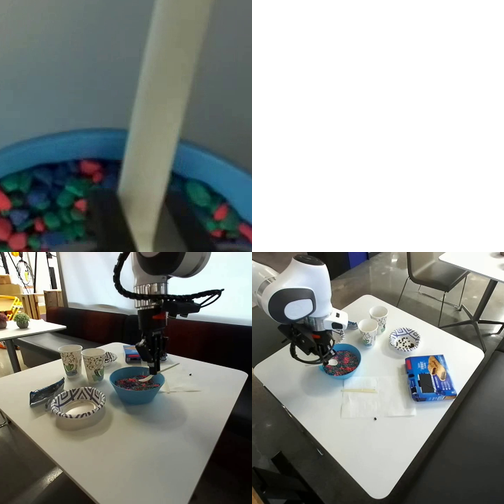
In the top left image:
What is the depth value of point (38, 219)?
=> Approximately 22.3 centimeters.
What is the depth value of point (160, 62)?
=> Approximately 14.9 centimeters.
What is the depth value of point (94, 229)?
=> Approximately 15.0 centimeters.
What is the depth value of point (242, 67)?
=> Approximately 27.5 centimeters.
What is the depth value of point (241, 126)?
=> Approximately 27.8 centimeters.
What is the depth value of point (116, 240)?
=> Approximately 13.9 centimeters.
